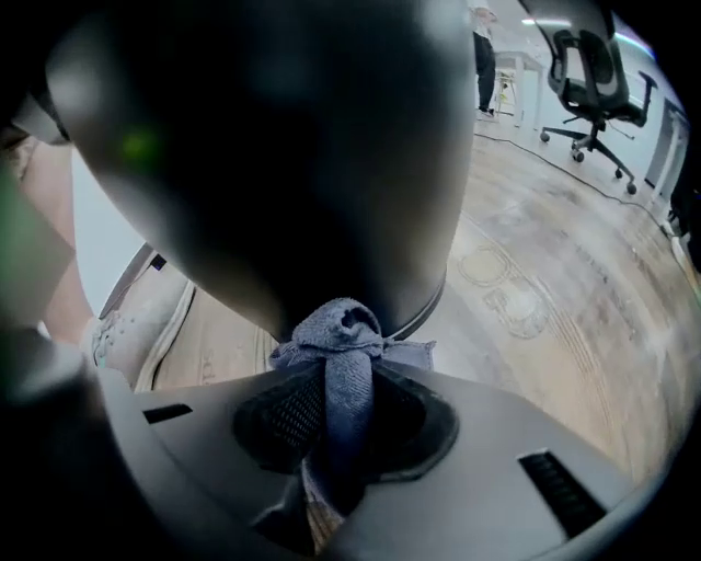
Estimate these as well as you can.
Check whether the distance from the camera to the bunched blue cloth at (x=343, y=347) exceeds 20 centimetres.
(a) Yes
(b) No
b

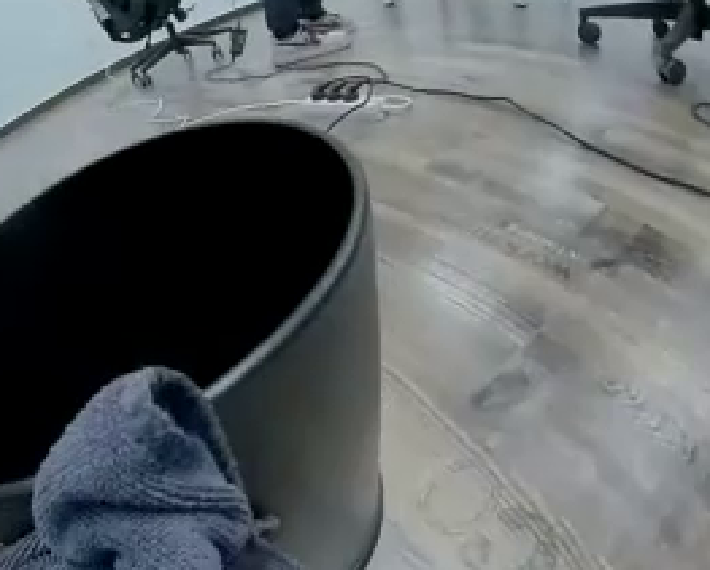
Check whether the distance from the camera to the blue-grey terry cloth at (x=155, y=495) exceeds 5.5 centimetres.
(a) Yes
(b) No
a

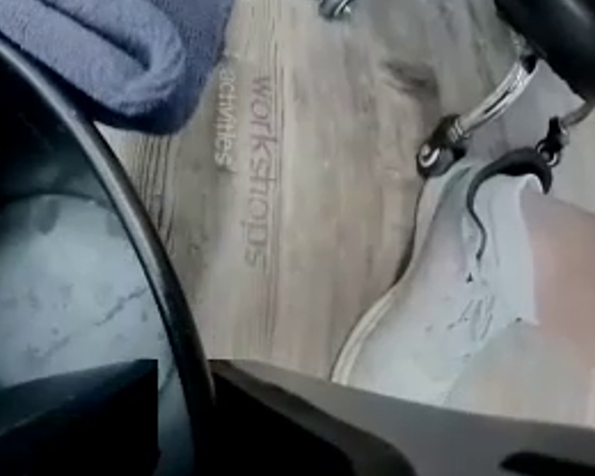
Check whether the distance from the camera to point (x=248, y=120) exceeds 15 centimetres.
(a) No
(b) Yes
b

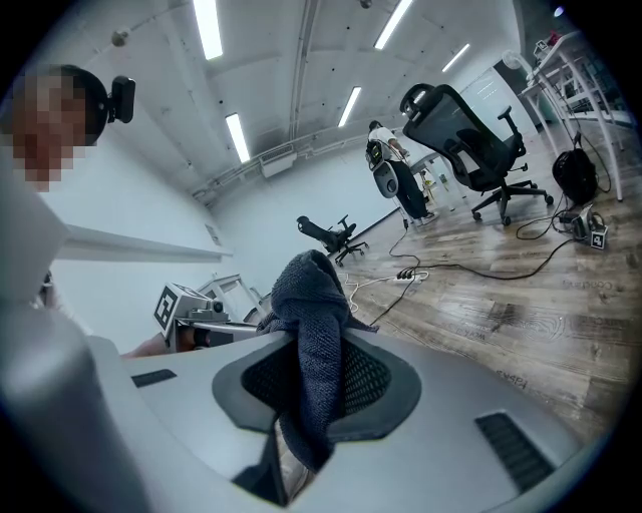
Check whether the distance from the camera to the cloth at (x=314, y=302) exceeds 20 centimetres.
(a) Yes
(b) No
b

